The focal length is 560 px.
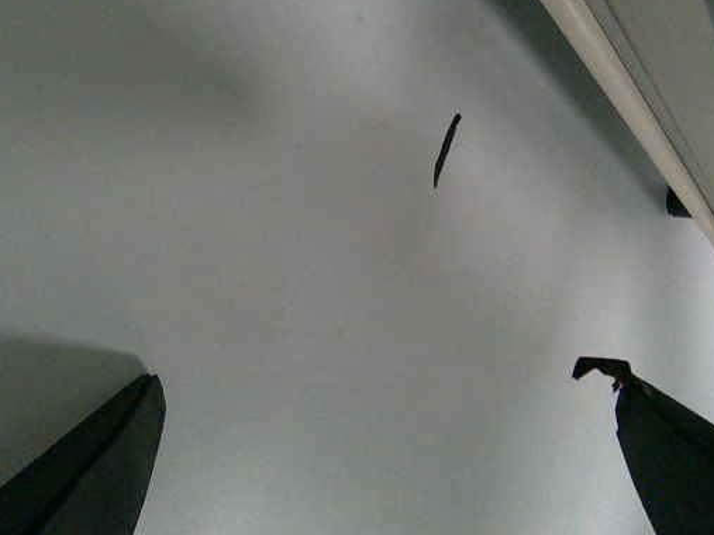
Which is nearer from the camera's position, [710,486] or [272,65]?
[710,486]

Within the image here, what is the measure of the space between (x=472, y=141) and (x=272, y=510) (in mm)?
114

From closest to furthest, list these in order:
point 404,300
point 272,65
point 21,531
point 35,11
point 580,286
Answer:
point 21,531 < point 35,11 < point 272,65 < point 404,300 < point 580,286

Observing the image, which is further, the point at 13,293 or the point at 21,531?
the point at 13,293

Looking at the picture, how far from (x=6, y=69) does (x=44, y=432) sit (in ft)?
0.191

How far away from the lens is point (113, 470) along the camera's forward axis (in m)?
0.078

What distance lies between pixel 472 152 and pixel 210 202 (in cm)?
9.0

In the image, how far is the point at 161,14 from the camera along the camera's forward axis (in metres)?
0.097

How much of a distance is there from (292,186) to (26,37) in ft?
0.185

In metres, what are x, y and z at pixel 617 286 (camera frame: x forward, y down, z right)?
(0.260, 0.009, 0.118)

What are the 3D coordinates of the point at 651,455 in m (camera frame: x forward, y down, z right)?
(0.091, 0.030, 0.047)

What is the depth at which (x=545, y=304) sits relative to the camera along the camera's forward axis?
0.693 ft

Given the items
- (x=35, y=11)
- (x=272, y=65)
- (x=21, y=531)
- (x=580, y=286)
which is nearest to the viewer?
(x=21, y=531)

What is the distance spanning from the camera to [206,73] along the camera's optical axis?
104 mm

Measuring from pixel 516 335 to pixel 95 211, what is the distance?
14.7cm

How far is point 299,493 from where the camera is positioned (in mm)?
129

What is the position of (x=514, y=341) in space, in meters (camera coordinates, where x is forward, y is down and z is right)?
(0.197, 0.025, 0.054)

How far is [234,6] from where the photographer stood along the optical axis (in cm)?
10.7

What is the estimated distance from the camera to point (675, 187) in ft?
0.721

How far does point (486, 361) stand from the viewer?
184 mm

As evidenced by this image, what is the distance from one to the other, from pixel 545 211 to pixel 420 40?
0.285ft

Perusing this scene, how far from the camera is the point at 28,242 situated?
8.6 centimetres
